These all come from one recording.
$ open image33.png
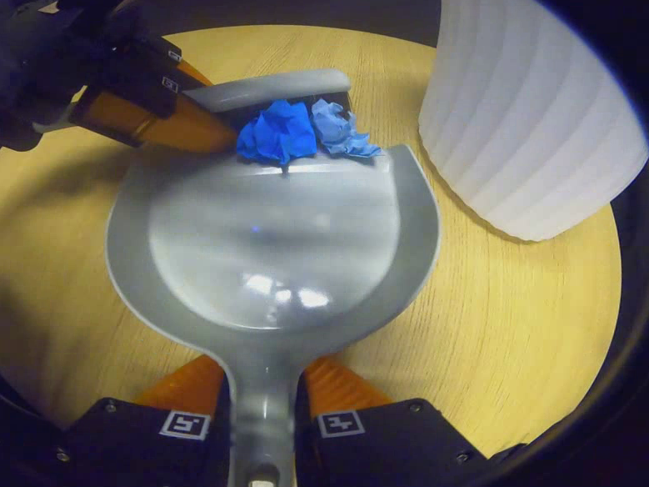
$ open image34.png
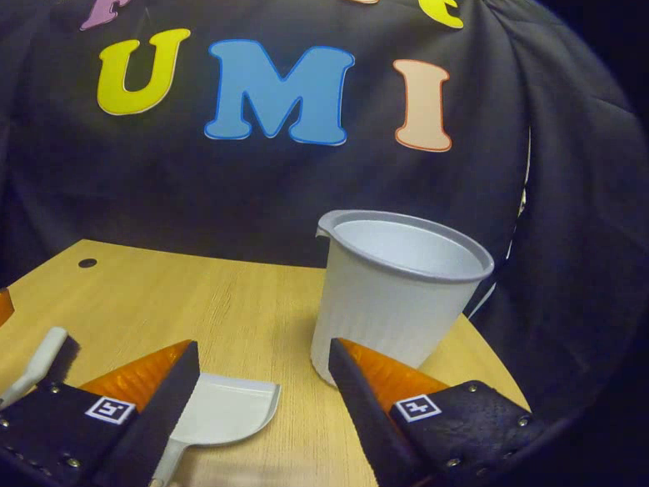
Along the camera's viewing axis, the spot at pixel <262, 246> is 24in out.
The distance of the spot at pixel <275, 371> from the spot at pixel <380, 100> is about 24in.
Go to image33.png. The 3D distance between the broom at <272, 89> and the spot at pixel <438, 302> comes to 7in.
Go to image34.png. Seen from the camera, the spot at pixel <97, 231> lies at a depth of 22in.
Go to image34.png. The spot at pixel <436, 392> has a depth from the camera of 3in.
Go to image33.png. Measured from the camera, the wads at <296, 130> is 7in away.
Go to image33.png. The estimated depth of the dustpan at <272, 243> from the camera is 6in.
